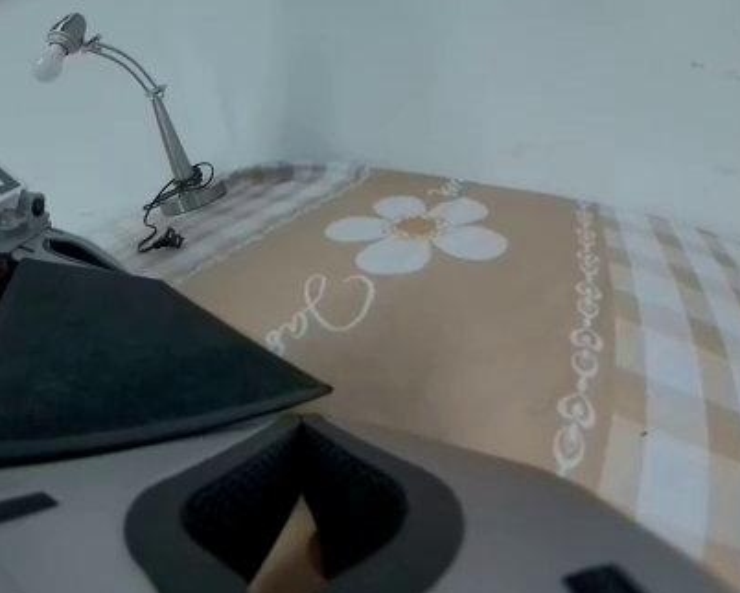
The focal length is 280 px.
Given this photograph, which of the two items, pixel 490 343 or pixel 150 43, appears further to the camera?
pixel 150 43

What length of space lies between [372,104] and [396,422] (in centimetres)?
44.0

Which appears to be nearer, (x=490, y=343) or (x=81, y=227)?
(x=490, y=343)

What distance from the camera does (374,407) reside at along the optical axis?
0.130 m

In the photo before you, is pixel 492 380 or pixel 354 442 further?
pixel 492 380

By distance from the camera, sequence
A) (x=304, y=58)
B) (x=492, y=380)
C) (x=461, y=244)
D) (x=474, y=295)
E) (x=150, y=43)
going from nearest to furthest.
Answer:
(x=492, y=380) → (x=474, y=295) → (x=461, y=244) → (x=304, y=58) → (x=150, y=43)

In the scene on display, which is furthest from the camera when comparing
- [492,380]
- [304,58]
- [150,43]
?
[150,43]

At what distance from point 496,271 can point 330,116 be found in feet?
1.318

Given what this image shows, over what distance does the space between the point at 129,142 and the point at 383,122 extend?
65.6cm

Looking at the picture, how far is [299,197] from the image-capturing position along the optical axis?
403 mm

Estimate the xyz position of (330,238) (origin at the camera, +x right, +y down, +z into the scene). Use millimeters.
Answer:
(-39, -59, 275)

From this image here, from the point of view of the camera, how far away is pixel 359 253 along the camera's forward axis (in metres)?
0.247

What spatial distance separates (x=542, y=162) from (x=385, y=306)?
30.6 centimetres

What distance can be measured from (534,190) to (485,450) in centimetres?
34.7

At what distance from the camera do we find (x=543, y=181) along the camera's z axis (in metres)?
0.332

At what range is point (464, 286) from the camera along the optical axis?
0.652 feet

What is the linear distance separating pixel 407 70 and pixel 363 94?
0.274ft

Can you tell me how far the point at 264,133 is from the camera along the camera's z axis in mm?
528

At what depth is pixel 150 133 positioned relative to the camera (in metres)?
0.514

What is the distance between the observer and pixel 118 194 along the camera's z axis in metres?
0.502

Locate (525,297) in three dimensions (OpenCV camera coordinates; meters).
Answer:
(0.105, 0.002, 0.184)

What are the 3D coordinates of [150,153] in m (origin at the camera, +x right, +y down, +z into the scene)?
(-0.575, -0.390, 0.534)

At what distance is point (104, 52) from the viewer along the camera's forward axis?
0.725 ft
